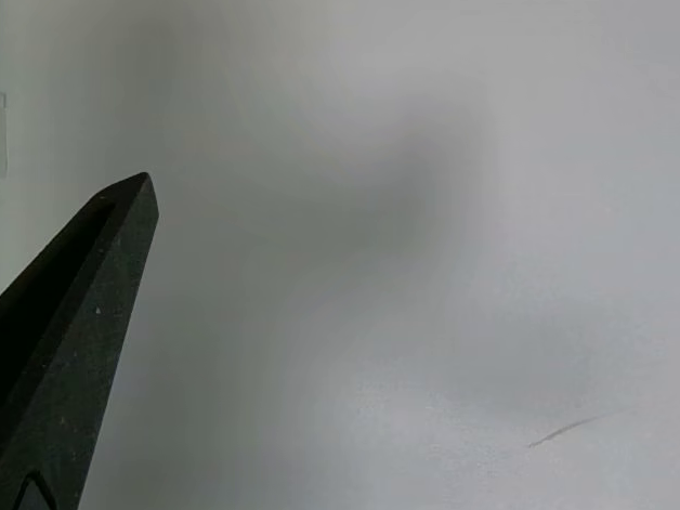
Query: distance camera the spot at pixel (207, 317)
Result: 9.7 in
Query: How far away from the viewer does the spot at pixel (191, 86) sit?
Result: 9.8 in
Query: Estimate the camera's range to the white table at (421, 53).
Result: 9.9 in
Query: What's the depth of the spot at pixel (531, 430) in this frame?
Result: 9.6 in
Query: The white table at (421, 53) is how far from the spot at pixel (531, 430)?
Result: 5.5 in
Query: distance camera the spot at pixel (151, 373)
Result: 9.6 in
